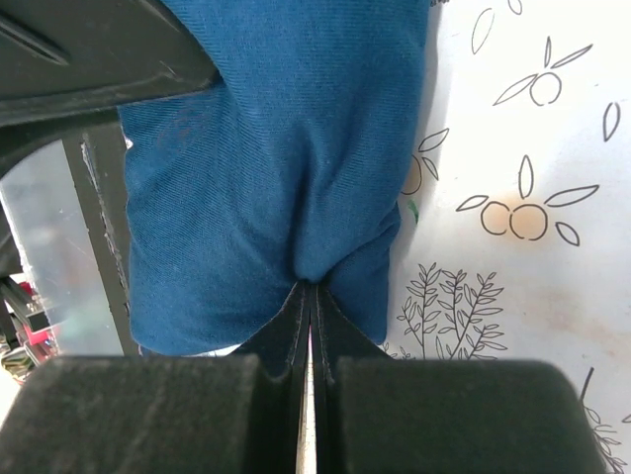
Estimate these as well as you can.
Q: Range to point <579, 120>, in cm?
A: That's 8.5 cm.
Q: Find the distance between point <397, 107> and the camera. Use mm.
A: The camera is 100 mm from point <397, 107>.
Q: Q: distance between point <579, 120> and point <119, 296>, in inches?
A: That's roughly 13.9 in.
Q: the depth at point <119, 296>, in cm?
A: About 34.1 cm from the camera.
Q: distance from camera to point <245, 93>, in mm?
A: Depth: 99 mm.
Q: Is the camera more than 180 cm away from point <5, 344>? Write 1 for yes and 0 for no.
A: 0
